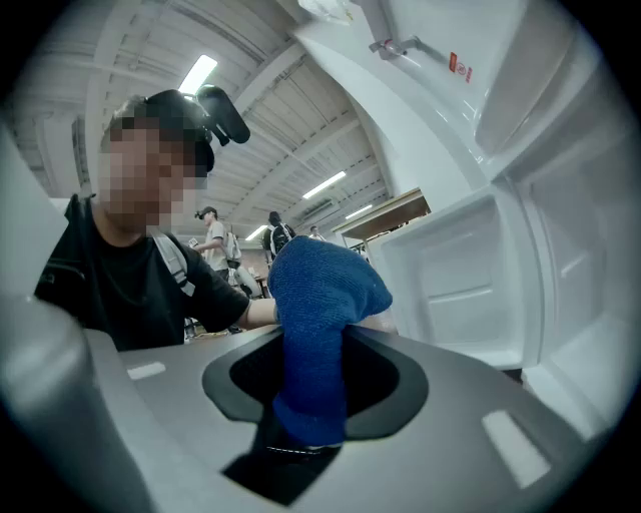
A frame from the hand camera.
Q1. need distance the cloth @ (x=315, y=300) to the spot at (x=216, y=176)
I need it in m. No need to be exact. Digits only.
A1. 3.7

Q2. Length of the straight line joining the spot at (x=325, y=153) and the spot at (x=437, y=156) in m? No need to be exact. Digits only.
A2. 3.2

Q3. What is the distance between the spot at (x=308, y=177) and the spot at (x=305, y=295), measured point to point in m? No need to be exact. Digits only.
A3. 4.0

